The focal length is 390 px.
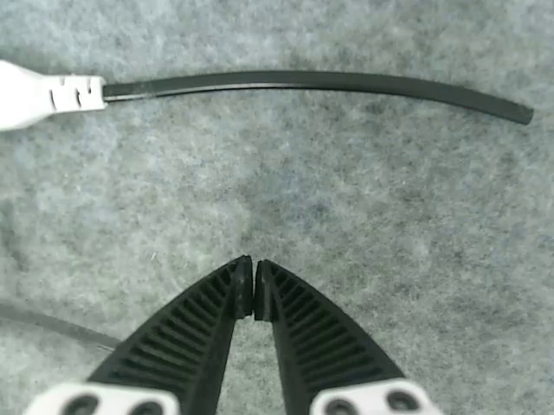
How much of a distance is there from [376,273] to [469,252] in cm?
3.2

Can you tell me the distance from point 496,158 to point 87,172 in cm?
13.4

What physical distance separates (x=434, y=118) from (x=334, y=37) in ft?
0.133

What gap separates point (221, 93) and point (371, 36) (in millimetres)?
49

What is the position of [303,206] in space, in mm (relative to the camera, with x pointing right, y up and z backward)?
(10, -1, -131)

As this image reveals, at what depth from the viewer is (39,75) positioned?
11.8 cm

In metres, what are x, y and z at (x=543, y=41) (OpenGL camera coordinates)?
(0.084, 0.051, -0.122)

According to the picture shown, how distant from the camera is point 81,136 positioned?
0.127 meters

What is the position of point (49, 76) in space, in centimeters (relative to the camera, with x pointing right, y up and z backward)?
(-6.7, 3.8, -11.8)

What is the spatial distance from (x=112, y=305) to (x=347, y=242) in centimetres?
8.5

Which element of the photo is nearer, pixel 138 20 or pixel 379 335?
pixel 138 20

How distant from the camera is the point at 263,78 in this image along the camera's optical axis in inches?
4.74

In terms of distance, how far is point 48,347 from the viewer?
142 millimetres

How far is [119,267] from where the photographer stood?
136 mm

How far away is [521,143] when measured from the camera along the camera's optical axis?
12.8cm

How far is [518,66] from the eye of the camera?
0.123 meters

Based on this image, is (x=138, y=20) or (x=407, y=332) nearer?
(x=138, y=20)

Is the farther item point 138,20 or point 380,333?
point 380,333

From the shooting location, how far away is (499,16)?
0.393 feet

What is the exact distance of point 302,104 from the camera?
124 mm

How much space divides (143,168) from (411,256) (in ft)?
0.311
